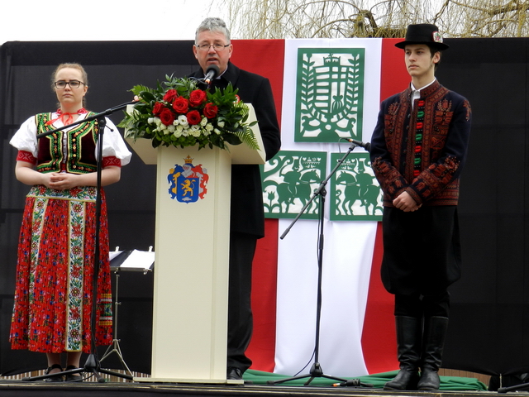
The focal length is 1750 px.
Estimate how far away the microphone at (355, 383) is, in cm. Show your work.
Opposite edges: (332, 384), (373, 385)
Real size parallel to the image plane ≈ 20.5 cm
Apparent size = √((373 - 332)² + (385 - 384)²) = 41 px
Depth = focal length · real size / apparent size = 1750 · 20.5 / 41 = 875.0 cm
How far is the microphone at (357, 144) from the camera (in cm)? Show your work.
Opposite edges: (343, 138), (369, 150)
Real size parallel to the image plane ≈ 14.3 cm
Apparent size = √((369 - 343)² + (150 - 138)²) = 29 px
Depth = focal length · real size / apparent size = 1750 · 14.3 / 29 = 862.9 cm
